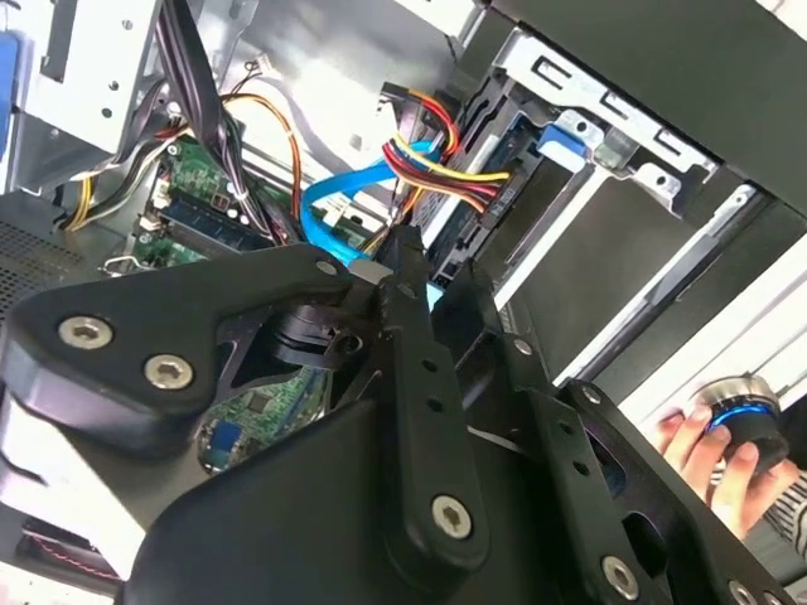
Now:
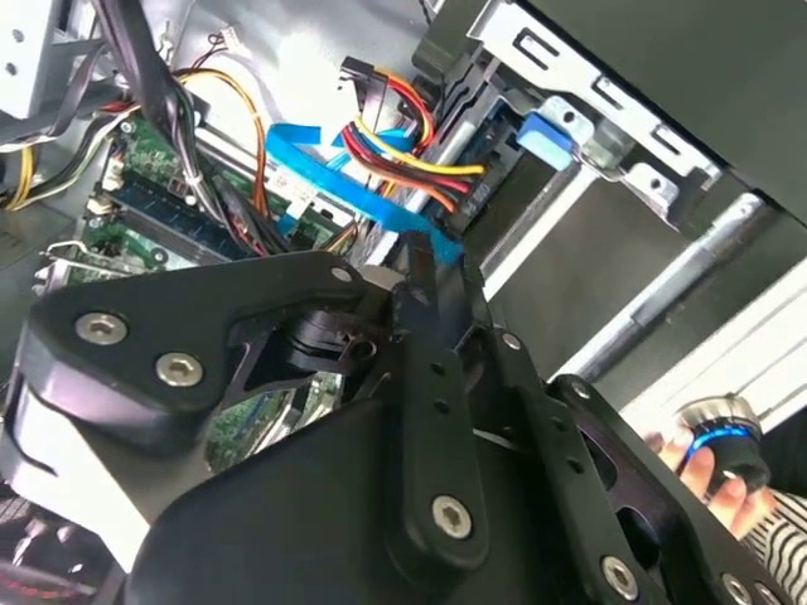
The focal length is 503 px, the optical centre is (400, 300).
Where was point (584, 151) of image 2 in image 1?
[596, 155]
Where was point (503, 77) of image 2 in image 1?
[520, 91]
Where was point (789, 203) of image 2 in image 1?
[781, 191]
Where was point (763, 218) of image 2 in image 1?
[757, 205]
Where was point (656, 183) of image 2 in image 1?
[661, 179]
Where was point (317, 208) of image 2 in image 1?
[347, 215]
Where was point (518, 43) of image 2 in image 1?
[536, 69]
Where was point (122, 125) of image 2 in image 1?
[169, 148]
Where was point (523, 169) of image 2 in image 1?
[544, 173]
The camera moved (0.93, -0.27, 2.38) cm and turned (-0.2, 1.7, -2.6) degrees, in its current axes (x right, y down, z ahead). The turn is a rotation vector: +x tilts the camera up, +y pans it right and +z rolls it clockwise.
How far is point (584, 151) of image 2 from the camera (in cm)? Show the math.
In image 1: (596, 155)
Lens distortion: small
With the camera's turn undone = (596, 155) rotated by (0.2, -1.7, 2.6) degrees = (586, 163)
Shift in y = 163 - 151 = 12 px
Pixels from centre = 163 - 300 = -137 px
Depth = (focal length * move down - pixels from centre * move ahead) / shift = (503 * (-0.27) - (-137) * 2.38) / 12 = (-135.81 - (-326.06)) / 12 = 190.25 / 12 = 15.9 cm
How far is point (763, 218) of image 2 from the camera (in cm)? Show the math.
In image 1: (757, 205)
Lens distortion: small
With the camera's turn undone = (757, 205) rotated by (0.2, -1.7, 2.6) degrees = (739, 221)
Shift in x = 739 - 763 = -24 px
Pixels from centre = 739 - 400 = 339 px
Depth = (focal length * move right - pixels from centre * move ahead) / shift = (503 * 0.93 - 339 * 2.38) / (-24) = (467.79 - 806.82) / (-24) = -339.03 / (-24) = 14.1 cm
